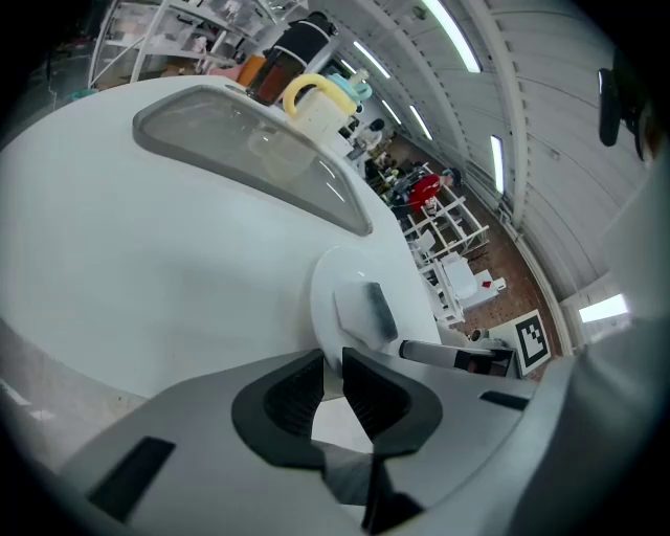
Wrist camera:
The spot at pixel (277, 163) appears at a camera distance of 18.0cm.
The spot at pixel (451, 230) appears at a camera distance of 306.7cm.
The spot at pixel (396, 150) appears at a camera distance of 399.5cm.
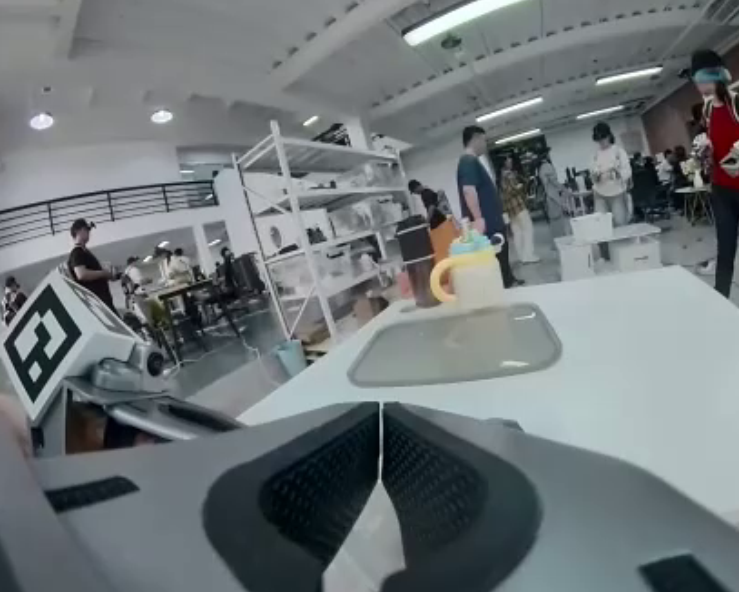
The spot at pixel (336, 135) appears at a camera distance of 426.7cm.
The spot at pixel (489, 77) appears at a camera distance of 311.1cm.
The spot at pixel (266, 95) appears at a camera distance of 237.2cm.
